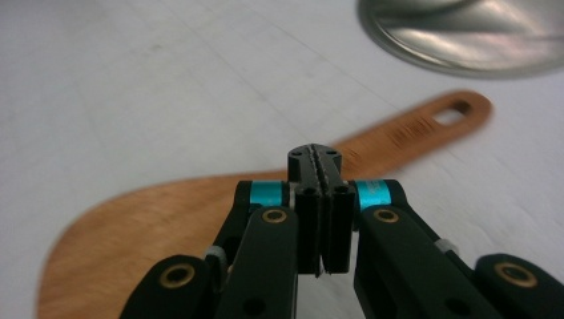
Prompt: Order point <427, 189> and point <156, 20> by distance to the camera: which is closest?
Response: Should be point <427, 189>.

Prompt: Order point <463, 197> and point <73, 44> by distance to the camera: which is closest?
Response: Should be point <463, 197>.

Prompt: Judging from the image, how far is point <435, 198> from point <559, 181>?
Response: It's about 5.2 centimetres.

